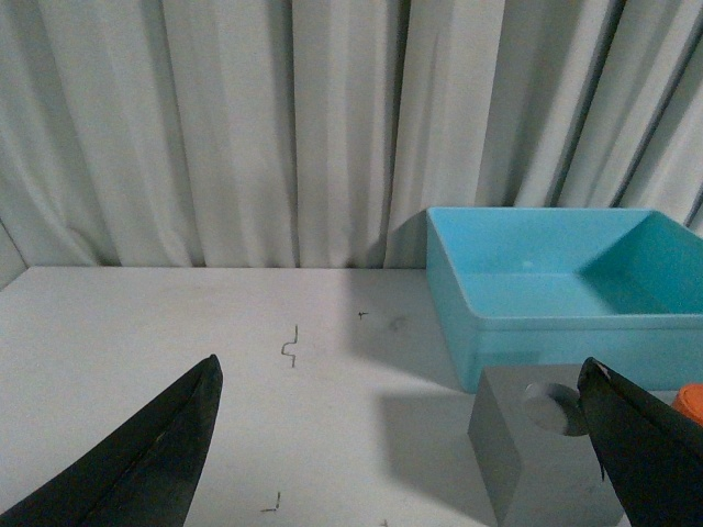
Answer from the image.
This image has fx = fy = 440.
Which of the round-recess cube @ [533, 461] and the blue box @ [555, 291] is the camera farther from?
=> the blue box
Which of the spot at pixel [523, 417] and the spot at pixel [297, 177] is the camera farther from?
=> the spot at pixel [297, 177]
Which of the spot at pixel [450, 422] and the spot at pixel [653, 110] is the camera farther from?
=> the spot at pixel [653, 110]
Which of the spot at pixel [450, 456] and the spot at pixel [124, 298] is the camera farther from?
=> the spot at pixel [124, 298]
What's the range from the camera to the spot at pixel [642, 203]? [meters]
=> 0.587 metres
